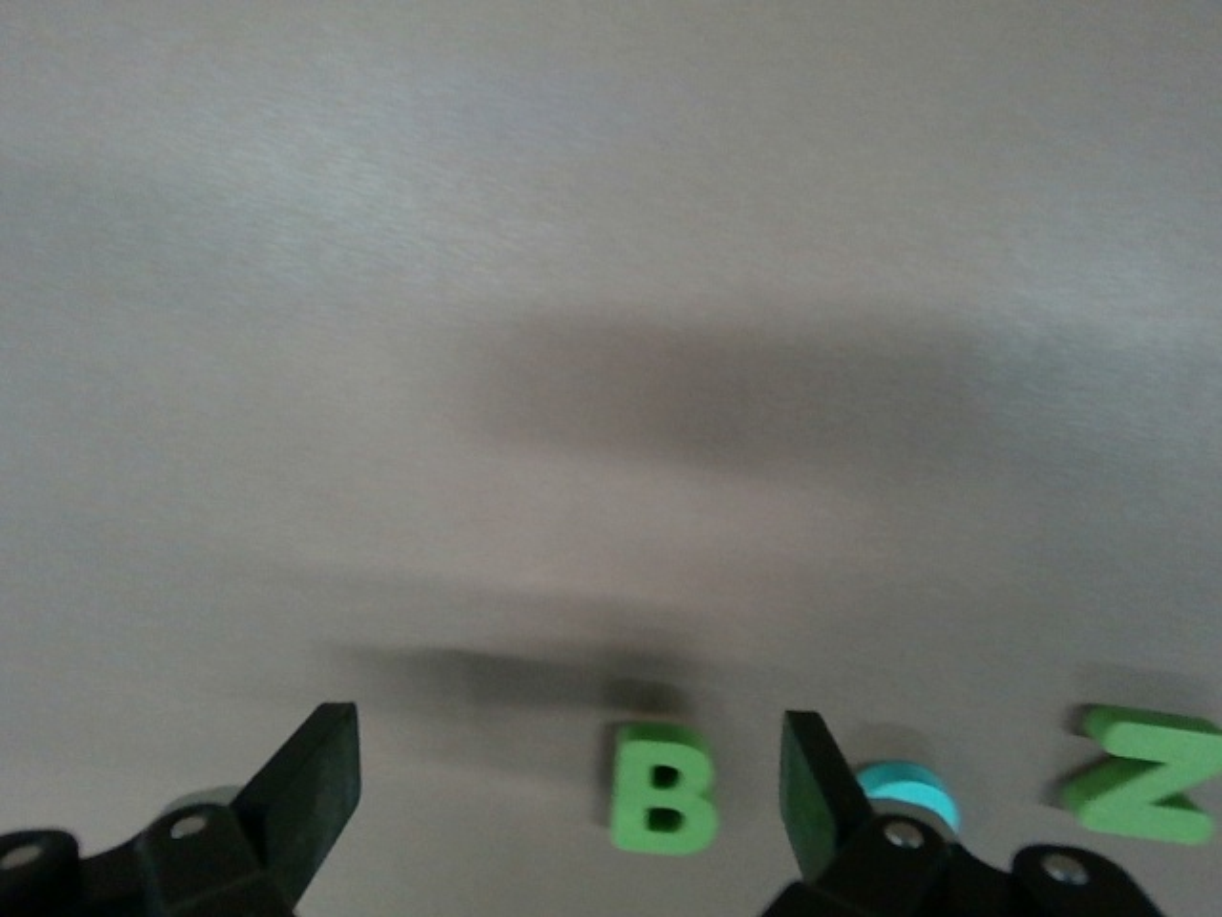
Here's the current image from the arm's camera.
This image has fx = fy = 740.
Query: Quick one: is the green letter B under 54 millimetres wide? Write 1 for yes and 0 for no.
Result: 1
